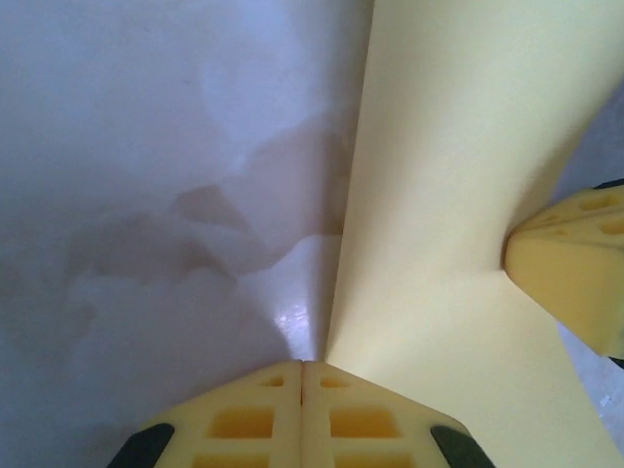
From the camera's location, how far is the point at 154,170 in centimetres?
7.1

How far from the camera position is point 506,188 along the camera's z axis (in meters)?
0.129

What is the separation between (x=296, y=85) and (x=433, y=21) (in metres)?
0.043

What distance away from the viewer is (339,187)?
0.094 metres

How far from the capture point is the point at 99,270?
69mm

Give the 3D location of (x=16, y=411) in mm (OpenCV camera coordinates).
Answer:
(-49, 29, 66)

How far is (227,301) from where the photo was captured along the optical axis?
0.084 metres

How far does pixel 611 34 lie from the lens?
0.147 m

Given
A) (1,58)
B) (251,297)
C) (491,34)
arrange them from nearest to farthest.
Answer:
(1,58), (251,297), (491,34)

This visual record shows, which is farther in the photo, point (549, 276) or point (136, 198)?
point (549, 276)

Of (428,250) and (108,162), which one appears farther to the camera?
(428,250)

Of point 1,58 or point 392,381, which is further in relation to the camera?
point 392,381

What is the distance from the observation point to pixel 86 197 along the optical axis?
66 millimetres

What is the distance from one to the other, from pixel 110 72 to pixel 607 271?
12.0 cm

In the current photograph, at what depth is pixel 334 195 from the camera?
94mm

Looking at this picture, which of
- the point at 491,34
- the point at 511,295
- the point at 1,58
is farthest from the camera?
the point at 511,295

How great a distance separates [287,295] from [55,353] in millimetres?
45

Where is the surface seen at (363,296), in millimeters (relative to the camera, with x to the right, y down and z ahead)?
(13, 16, 104)

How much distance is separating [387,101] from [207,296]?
60 millimetres

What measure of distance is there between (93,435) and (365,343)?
0.064 meters

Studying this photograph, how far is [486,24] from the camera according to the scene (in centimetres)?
11.0

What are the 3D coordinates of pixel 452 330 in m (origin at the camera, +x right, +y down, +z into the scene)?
(0.043, 0.029, 0.127)

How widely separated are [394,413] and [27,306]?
63 mm
